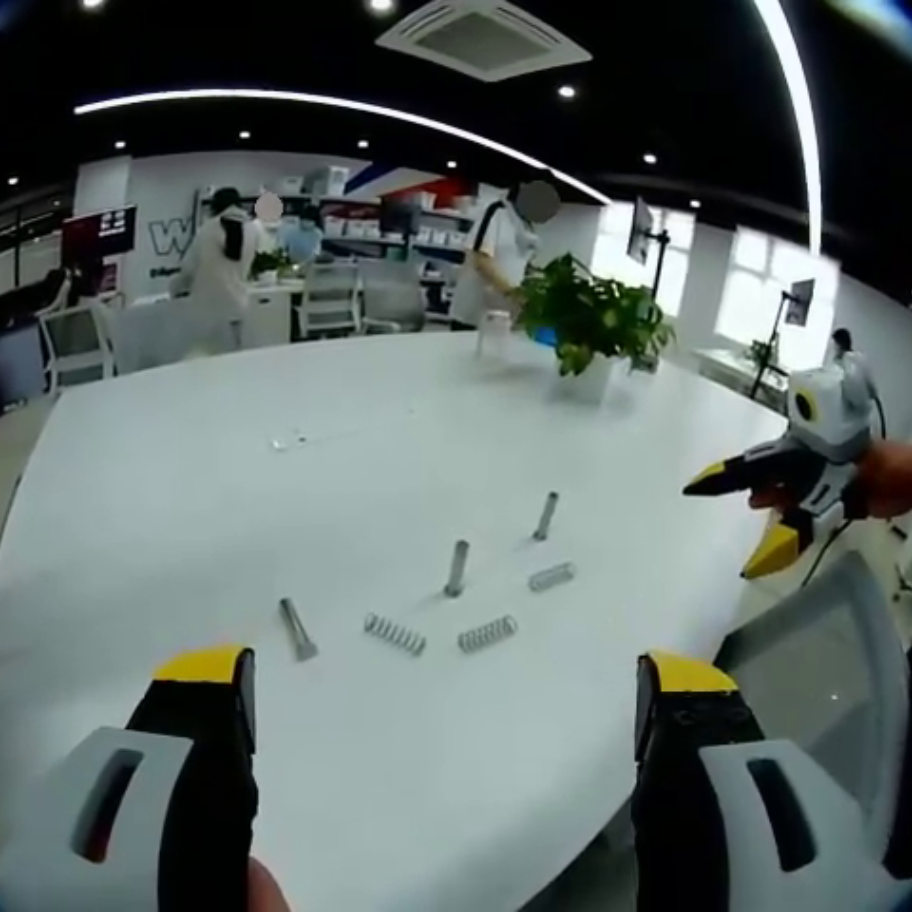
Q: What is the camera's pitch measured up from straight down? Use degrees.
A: 62
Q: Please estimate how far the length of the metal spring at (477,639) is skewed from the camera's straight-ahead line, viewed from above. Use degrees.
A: 57
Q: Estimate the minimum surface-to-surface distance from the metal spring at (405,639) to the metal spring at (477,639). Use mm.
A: 28
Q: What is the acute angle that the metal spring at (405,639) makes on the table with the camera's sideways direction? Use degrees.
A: 23
